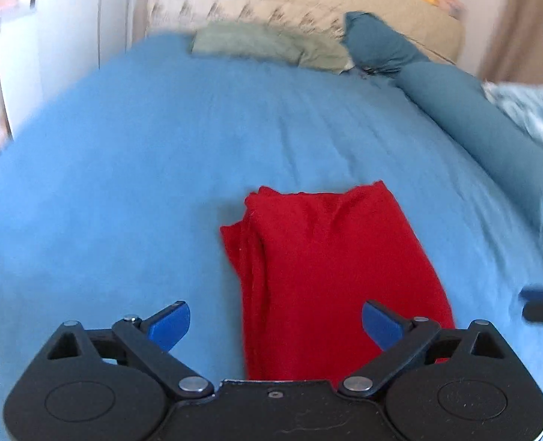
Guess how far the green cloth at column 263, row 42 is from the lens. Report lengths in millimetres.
approx. 888 mm
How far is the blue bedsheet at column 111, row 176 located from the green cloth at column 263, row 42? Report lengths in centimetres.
approx. 86.2 cm
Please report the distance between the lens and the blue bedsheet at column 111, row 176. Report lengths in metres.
approx. 0.318 m
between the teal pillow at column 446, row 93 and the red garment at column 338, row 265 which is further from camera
the teal pillow
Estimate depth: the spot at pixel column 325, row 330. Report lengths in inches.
approx. 8.7 in
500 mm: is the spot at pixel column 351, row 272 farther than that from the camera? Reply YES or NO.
NO
